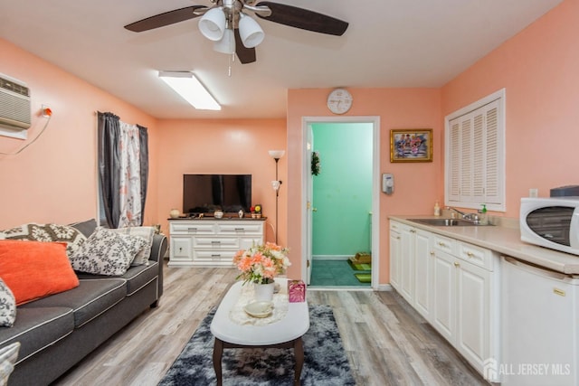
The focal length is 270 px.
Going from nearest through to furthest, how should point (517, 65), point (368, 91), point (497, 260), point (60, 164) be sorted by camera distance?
point (497, 260), point (517, 65), point (60, 164), point (368, 91)

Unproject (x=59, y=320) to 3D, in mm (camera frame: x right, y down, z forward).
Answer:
(-1387, 768, 1625)

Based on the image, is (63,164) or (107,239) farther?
(63,164)

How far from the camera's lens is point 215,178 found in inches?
183

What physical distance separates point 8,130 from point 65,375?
2026 mm

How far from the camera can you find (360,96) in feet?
11.1

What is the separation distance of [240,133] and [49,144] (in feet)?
8.80

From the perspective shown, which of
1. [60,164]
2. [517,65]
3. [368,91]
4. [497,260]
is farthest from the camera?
[368,91]

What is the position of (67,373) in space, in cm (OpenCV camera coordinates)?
(-151, 123, 184)

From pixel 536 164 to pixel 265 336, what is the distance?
2.30m

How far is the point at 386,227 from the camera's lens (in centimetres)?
341

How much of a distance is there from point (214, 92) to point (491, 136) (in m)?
3.13

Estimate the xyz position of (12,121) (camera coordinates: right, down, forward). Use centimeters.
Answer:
(-230, -59, 224)

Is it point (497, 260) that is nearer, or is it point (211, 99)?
point (497, 260)

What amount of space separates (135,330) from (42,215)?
146 centimetres

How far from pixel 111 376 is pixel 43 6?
2.58 metres

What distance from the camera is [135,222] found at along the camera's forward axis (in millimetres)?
3969

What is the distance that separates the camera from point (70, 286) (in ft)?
6.50

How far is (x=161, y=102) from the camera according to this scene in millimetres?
3930

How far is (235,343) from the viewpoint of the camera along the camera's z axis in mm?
1474

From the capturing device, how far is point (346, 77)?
3051 mm

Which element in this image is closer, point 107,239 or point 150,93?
point 107,239

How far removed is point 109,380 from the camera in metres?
1.78
